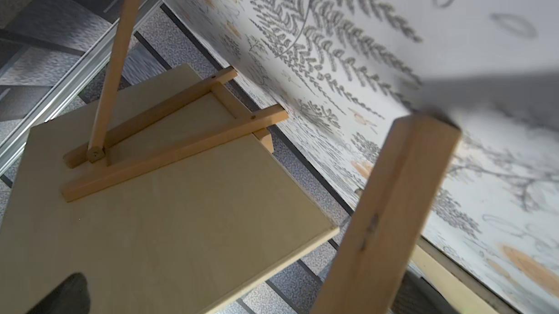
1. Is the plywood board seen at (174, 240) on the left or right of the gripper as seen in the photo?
Confirmed: left.
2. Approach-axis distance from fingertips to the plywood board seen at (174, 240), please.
Estimated 5.3 in.
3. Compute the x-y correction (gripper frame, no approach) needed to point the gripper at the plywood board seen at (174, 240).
Move 2.3 in to the left and 5.0 in down.
